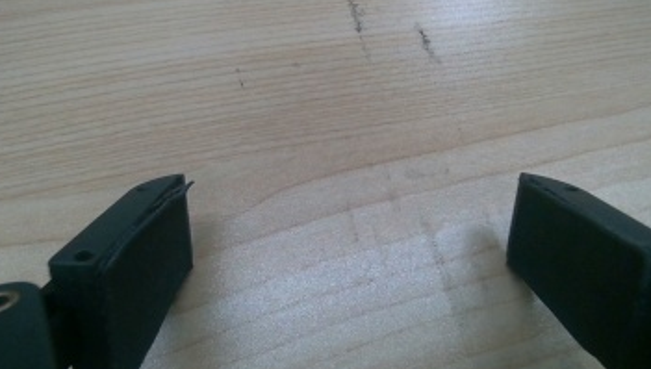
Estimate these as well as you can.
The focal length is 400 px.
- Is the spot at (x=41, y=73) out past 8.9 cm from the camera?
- yes
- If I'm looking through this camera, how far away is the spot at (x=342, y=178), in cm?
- ~11.3 cm
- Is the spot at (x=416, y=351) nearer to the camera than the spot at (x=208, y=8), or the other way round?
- the spot at (x=416, y=351)
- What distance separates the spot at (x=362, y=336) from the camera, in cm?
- ~9.4 cm
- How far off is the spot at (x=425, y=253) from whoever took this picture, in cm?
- ~10.4 cm
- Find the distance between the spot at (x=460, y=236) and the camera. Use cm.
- ~10.6 cm
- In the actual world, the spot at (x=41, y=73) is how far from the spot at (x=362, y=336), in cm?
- ~12.9 cm
